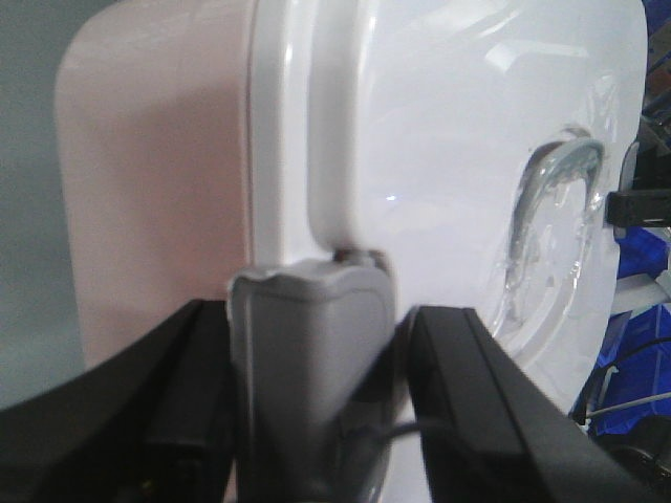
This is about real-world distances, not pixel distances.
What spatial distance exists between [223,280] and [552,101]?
0.127 m

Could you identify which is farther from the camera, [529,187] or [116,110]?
[529,187]

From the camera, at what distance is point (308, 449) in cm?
9.3

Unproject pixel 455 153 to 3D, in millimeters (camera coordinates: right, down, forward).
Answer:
(33, -18, 126)

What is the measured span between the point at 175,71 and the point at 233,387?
0.060 m

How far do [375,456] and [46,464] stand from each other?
7.7cm

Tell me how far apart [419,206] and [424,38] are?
3.6cm

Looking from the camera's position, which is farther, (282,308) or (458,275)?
(458,275)

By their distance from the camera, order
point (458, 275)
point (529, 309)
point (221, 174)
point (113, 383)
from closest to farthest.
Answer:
1. point (113, 383)
2. point (221, 174)
3. point (458, 275)
4. point (529, 309)

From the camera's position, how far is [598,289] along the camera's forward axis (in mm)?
321

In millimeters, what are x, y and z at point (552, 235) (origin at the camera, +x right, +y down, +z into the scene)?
(93, 3, 209)

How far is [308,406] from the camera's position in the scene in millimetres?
90

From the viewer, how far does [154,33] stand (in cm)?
10.3

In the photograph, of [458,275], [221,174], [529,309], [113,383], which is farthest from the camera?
[529,309]

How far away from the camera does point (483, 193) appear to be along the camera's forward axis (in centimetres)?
14.7

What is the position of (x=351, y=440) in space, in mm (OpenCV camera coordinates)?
(6, 40, 98)

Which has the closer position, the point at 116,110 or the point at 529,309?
the point at 116,110

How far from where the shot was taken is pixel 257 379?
9.1cm

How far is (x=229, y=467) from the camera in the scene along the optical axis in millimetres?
92

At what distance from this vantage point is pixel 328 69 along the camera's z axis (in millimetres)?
92

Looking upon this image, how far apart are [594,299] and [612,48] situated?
16.4 centimetres

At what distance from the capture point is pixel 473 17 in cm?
12.1

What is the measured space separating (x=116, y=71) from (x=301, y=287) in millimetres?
64
